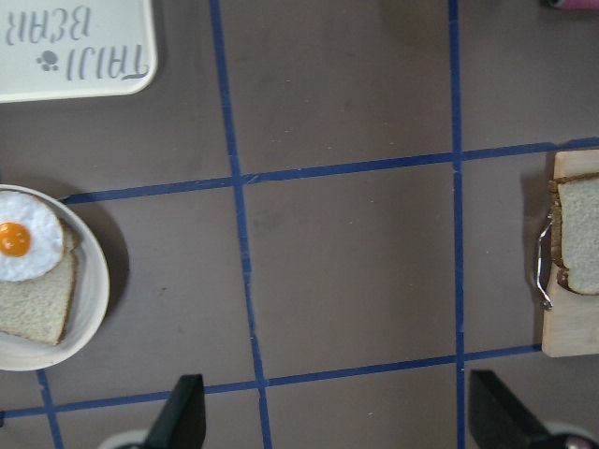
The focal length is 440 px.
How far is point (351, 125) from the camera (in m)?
0.460
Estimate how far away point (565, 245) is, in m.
0.467
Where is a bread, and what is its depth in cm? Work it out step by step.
Position in the image: (575, 208)
Edges: (574, 176), (574, 292)
Size in pixels = 292 − 176 = 116 px
Real size ≈ 13.0 cm
Distance from the camera = focal length × real size / size in pixels = 440 × 13.0 / 116 = 49.3 cm
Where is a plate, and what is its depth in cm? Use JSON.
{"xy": [21, 354], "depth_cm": 47.2}
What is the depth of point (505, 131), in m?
0.471
